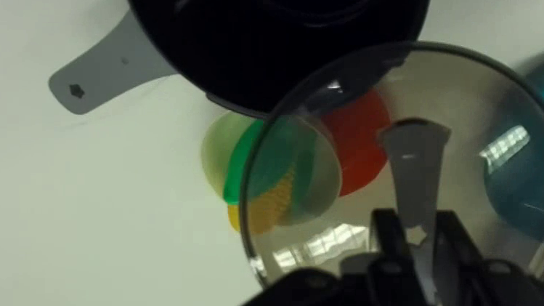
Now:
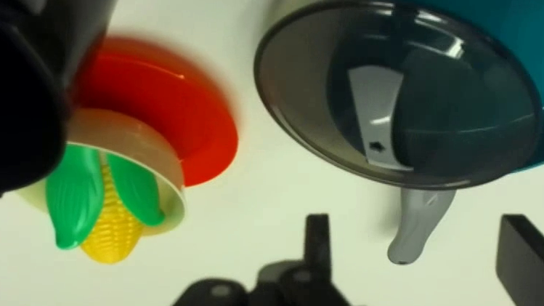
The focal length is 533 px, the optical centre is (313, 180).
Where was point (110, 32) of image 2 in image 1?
hidden
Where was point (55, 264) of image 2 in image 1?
[120, 258]
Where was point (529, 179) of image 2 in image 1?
out of view
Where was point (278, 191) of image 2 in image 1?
hidden
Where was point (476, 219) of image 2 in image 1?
out of view
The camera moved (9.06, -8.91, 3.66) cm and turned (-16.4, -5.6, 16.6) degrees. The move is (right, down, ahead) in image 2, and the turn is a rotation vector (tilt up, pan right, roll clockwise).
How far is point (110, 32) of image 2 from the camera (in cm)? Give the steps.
In image 1: hidden, so can't triangulate
Depth ≈ 21.9 cm
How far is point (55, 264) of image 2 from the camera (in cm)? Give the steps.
In image 1: (120, 258)
Lens distortion: small
With the camera's turn undone = (120, 258) rotated by (16.4, 5.6, -16.6) degrees = (186, 149)
Parallax in x = 186 − 55 = 131 px
Pixels from centre = 186 − 313 = -127 px
Depth = (focal length × move right − pixels from centre × move ahead) / parallax = (533 × 9.06 − (-127) × 3.66) / 131 = (4828.98 − (-464.82)) / 131 = 5293.8 / 131 = 40.4 cm
